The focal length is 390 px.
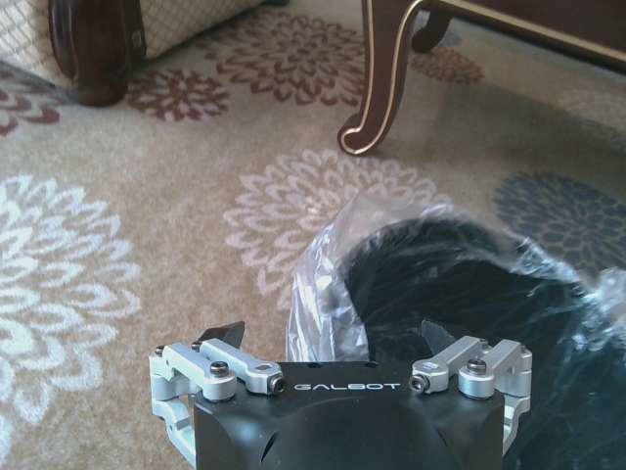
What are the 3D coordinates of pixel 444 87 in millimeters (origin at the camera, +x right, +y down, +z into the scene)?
(381, -451, 1134)

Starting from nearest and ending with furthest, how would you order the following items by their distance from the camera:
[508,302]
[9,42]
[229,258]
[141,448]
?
[508,302] → [141,448] → [229,258] → [9,42]

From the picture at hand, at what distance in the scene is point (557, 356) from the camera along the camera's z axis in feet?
0.980

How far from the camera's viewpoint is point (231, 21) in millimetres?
1158

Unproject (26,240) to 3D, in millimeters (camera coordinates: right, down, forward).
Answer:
(-407, 0, 537)

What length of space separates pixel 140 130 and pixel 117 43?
16.2 centimetres

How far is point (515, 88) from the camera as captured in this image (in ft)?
4.059

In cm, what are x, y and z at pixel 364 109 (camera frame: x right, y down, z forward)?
(9.5, -25.5, 74.9)

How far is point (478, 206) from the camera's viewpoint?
0.783 metres

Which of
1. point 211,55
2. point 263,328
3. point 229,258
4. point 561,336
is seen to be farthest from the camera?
point 211,55

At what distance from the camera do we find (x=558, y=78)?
1.363 meters

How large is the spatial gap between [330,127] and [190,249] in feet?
1.495

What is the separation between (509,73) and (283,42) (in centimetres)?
78.0

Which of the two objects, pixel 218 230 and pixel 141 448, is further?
pixel 218 230

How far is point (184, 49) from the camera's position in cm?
98.7

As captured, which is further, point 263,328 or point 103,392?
point 263,328

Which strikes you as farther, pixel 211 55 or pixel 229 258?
pixel 211 55

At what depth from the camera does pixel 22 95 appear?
746mm

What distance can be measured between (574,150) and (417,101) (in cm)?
44.1

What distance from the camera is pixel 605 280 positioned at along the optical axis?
0.295 meters

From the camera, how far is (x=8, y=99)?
0.729m

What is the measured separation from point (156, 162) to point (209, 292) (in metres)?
0.299

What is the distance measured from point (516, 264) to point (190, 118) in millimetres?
698
